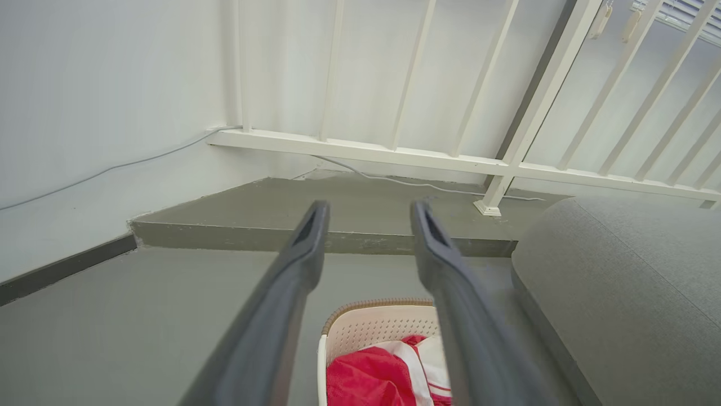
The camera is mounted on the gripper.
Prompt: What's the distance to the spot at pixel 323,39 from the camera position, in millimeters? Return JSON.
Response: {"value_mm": 801}

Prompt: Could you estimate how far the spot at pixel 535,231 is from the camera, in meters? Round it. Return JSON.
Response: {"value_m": 0.63}

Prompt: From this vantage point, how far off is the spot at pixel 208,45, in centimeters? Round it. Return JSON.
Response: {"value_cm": 58}

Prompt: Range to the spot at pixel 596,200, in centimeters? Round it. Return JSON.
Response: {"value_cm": 57}

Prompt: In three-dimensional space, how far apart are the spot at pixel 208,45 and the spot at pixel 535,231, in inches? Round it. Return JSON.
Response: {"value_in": 33}

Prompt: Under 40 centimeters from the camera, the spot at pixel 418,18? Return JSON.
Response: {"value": false}

